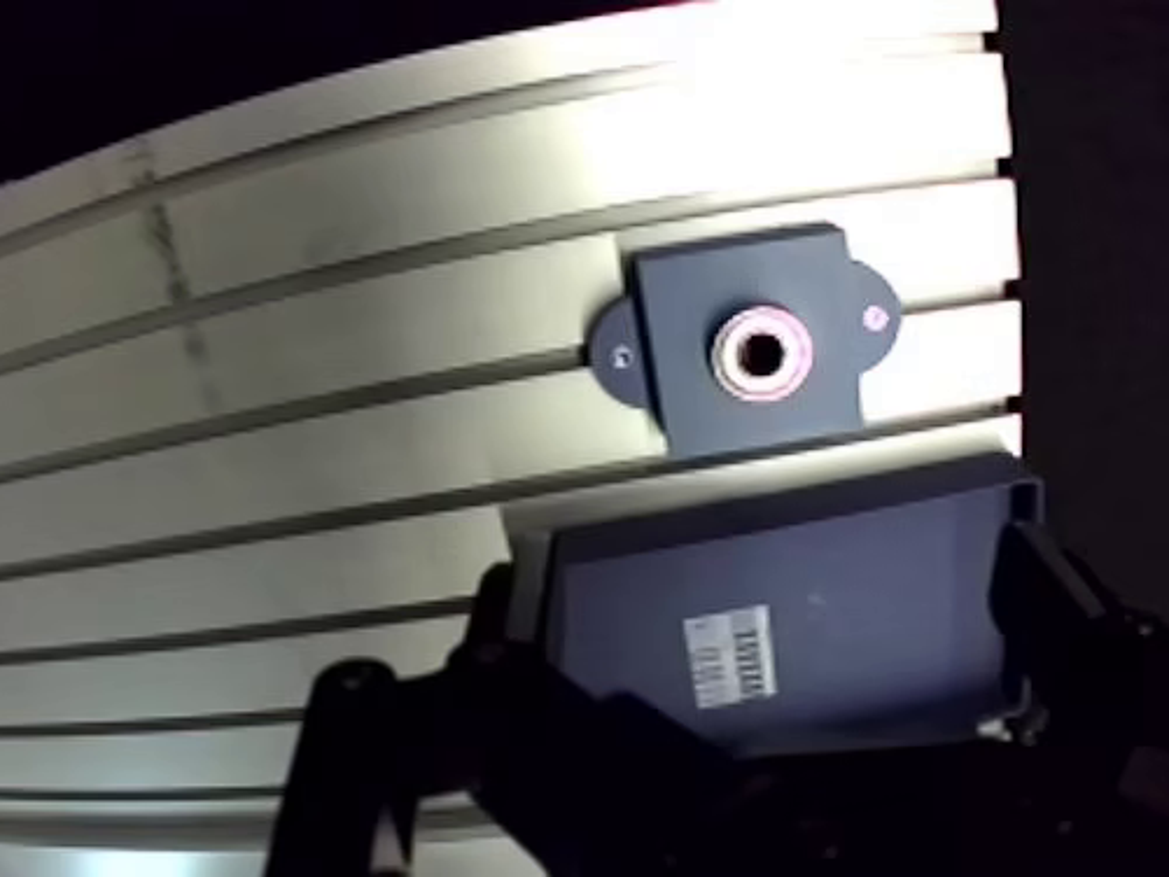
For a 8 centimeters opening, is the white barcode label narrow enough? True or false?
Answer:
true
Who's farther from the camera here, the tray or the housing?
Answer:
the tray
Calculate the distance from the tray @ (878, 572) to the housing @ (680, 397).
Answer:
12.6 centimeters
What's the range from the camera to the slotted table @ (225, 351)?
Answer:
33.0 centimeters
